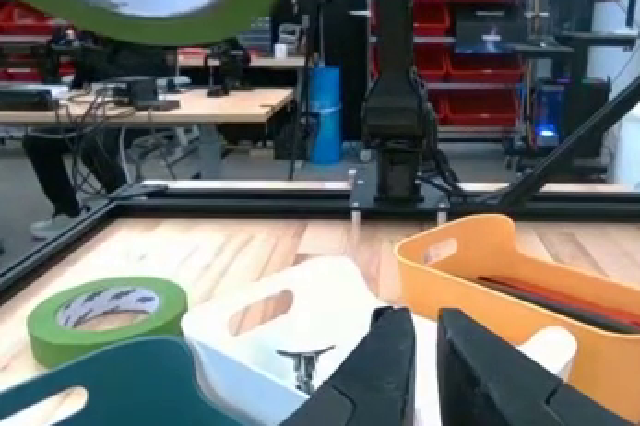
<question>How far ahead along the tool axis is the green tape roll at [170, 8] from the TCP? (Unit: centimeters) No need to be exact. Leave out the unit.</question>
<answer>17</answer>
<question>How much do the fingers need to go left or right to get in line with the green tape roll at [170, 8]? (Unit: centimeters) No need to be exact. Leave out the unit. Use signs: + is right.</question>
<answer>-10</answer>
